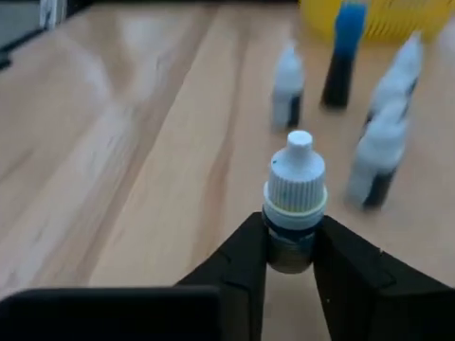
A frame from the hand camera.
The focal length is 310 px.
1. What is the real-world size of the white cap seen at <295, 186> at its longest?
3 centimeters
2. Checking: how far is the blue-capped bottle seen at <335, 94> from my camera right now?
21 centimeters
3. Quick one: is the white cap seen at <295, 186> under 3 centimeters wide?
Yep
